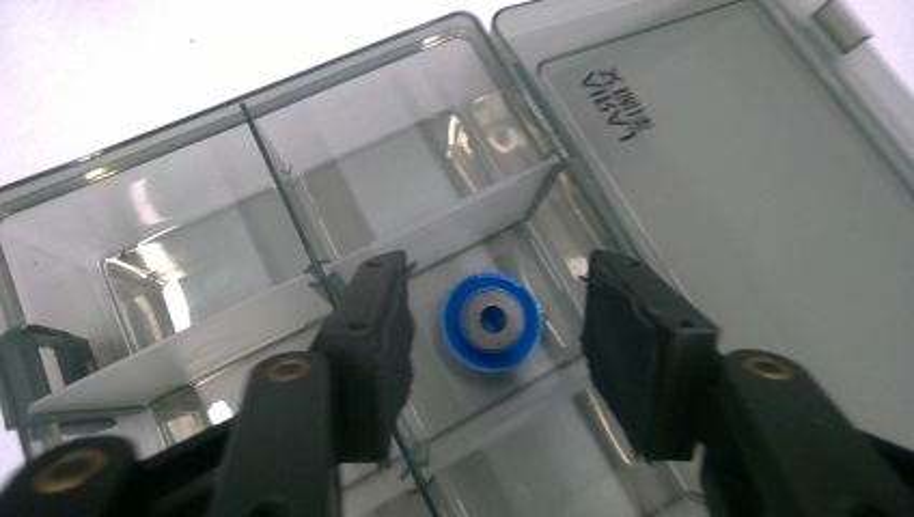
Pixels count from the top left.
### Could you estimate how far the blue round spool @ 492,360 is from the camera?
13.6 centimeters

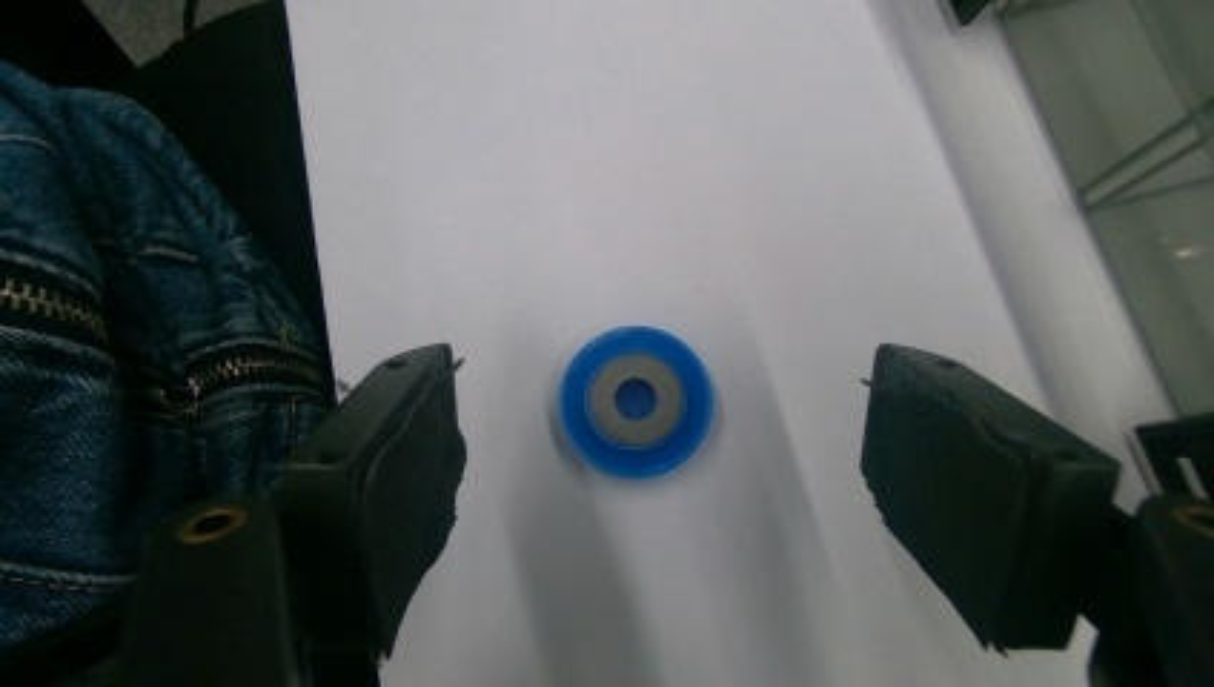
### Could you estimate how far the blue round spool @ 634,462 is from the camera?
11.6 centimeters

